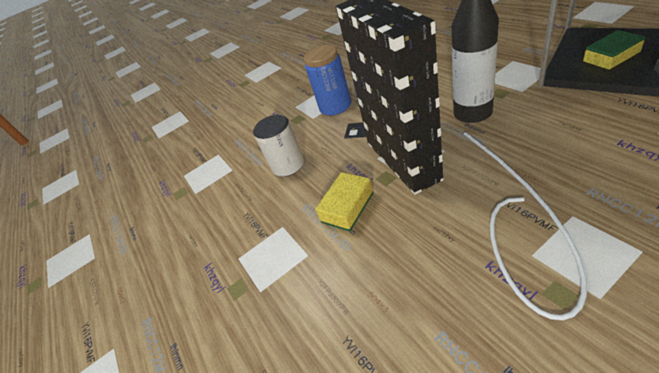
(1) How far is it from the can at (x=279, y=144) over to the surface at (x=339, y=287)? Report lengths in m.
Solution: 0.299
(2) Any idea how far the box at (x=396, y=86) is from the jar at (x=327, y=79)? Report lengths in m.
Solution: 0.336
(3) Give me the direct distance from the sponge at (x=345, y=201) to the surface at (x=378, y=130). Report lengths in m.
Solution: 0.149
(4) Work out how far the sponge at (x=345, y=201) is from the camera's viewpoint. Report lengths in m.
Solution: 0.611
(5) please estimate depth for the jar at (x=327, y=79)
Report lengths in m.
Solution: 0.799
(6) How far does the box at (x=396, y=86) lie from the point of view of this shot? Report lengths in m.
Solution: 0.493
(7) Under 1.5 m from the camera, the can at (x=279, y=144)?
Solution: yes
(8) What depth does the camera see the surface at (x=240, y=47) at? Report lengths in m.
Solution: 1.352
